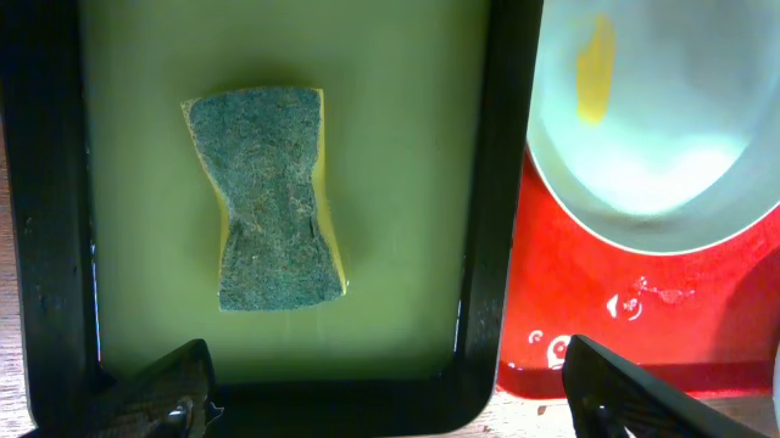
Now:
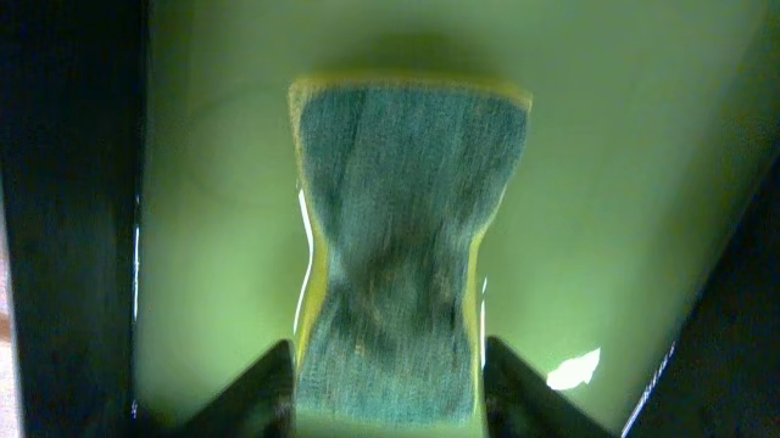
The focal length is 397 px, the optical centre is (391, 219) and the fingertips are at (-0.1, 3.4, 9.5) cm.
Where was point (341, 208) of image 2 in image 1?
[225, 168]
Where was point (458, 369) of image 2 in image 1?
[322, 260]
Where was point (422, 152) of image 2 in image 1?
[263, 124]
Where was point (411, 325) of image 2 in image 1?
[281, 229]
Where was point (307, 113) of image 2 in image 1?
[193, 112]
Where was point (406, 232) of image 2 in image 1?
[264, 172]
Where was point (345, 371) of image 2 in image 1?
[250, 277]
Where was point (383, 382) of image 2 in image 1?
[273, 275]
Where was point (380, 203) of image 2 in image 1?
[246, 158]
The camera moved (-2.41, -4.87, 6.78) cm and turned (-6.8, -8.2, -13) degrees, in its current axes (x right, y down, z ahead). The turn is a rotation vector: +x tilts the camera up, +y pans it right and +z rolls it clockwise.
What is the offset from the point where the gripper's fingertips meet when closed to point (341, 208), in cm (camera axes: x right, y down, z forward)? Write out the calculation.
Match in image 1: (225, 168)
Lens distortion: small
Without the rotation = (225, 168) rotated by (6.8, 8.2, 13) degrees = (305, 93)
Disparity in y = 93 - 208 = -115 px
Pixels from centre = 93 - 219 = -126 px
Depth = (focal length * move down - pixels from centre * move ahead) / disparity = (397 * (-4.87) - (-126) * 6.78) / (-115) = (-1933.39 - (-854.28)) / (-115) = -1079.11 / (-115) = 9.4 cm
Right of the camera = (x - centre x) * depth / focal length = (341 - 391) * 9.4 / 397 = -1.2 cm
Down from the camera = (y - centre y) * depth / focal length = (208 - 219) * 9.4 / 397 = -0.3 cm
From the fingertips = (right, down, depth) - fingertips = (-1.2, -0.3, 9.4) - (-0.1, 3.4, 9.5) = (-1.1, -3.7, -0.1) cm
Would closing now pinch that exact spot? no
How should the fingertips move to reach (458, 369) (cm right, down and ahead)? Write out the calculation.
Match in image 1: (322, 260)
Lens distortion: small
Without the rotation = (322, 260) rotated by (6.8, 8.2, 13) degrees = (377, 203)
Disparity in y = 203 - 369 = -166 px
Pixels from centre = 203 - 219 = -16 px
Depth = (focal length * move down - pixels from centre * move ahead) / disparity = (397 * (-4.87) - (-16) * 6.78) / (-166) = (-1933.39 - (-108.48)) / (-166) = -1824.91 / (-166) = 11.0 cm
Right of the camera = (x - centre x) * depth / focal length = (458 - 391) * 11.0 / 397 = 1.9 cm
Down from the camera = (y - centre y) * depth / focal length = (369 - 219) * 11.0 / 397 = 4.2 cm
From the fingertips = (right, down, depth) - fingertips = (1.9, 4.2, 11.0) - (-0.1, 3.4, 9.5) = (2.0, 0.8, 1.5) cm
Would closing now pinch that exact spot? maybe
